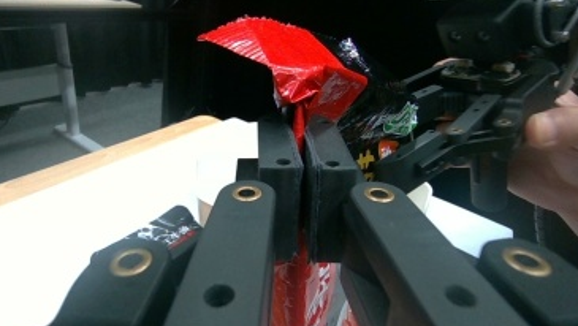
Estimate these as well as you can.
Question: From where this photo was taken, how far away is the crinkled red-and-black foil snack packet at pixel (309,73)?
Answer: 0.102 meters

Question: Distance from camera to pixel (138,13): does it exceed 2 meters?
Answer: no

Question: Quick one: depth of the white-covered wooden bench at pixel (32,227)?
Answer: 0.350 meters

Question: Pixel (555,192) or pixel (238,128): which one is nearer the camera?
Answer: pixel (555,192)

